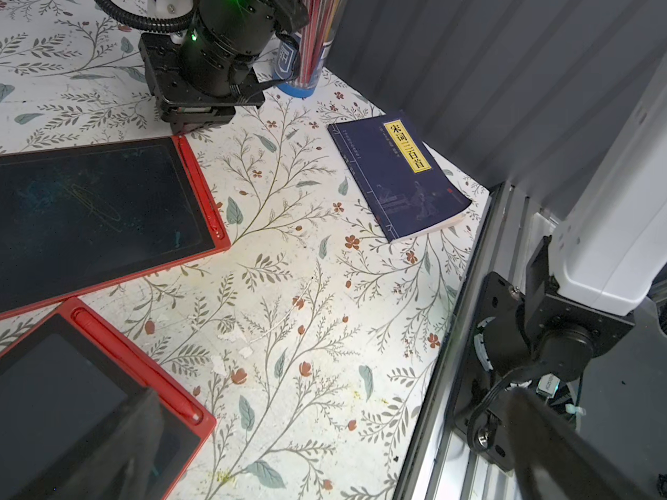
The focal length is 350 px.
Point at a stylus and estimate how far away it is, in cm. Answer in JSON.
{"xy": [96, 330], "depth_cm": 26.4}
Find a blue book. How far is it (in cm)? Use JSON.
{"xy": [416, 203], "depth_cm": 46.2}
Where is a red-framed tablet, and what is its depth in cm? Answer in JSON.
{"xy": [16, 232], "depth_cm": 28.3}
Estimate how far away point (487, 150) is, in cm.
59.2
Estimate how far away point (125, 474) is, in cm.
8.1
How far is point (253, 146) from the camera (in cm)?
43.1
